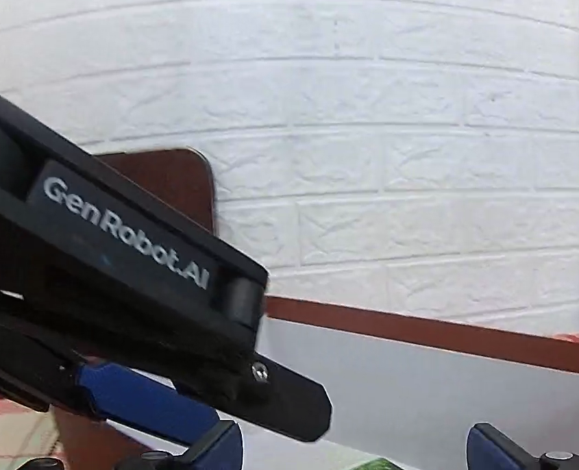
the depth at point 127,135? 20.3 in
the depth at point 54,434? 15.2 in
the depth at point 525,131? 22.4 in
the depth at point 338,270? 21.9 in
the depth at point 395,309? 22.3 in
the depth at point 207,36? 20.3 in
